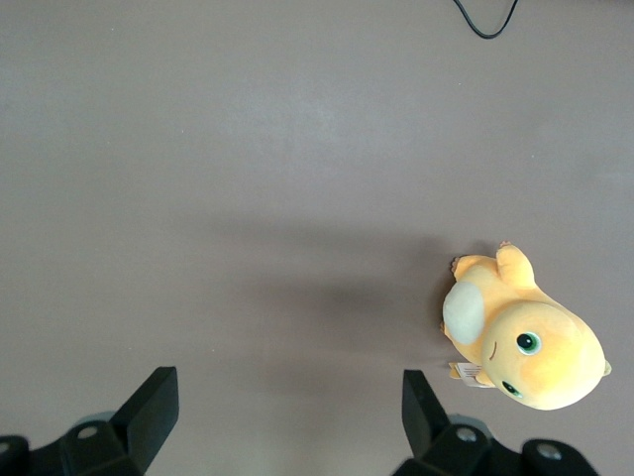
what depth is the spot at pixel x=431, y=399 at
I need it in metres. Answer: about 0.120 m
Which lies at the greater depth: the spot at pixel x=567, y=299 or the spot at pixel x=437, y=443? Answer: the spot at pixel x=567, y=299
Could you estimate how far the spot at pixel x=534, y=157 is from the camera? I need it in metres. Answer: about 0.564 m
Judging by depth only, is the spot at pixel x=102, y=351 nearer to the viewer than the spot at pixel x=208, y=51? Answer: no
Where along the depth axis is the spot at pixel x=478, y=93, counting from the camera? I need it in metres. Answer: about 0.547 m
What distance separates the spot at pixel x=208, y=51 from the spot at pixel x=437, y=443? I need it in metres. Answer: about 0.560 m
